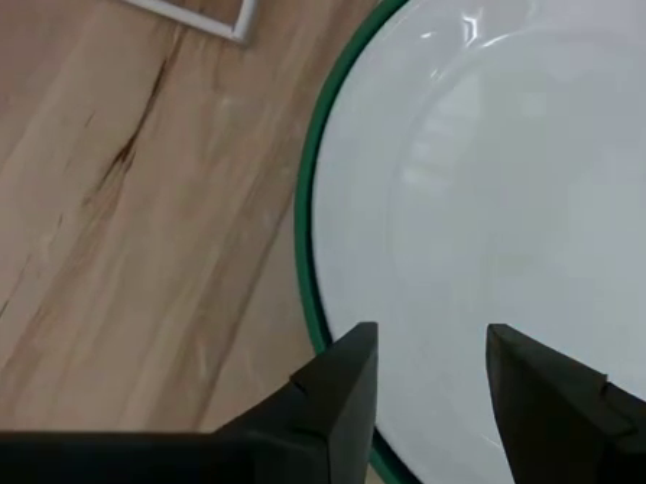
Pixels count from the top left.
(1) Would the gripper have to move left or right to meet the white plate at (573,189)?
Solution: Right, I think.
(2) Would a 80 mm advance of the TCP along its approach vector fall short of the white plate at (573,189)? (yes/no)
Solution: Yes
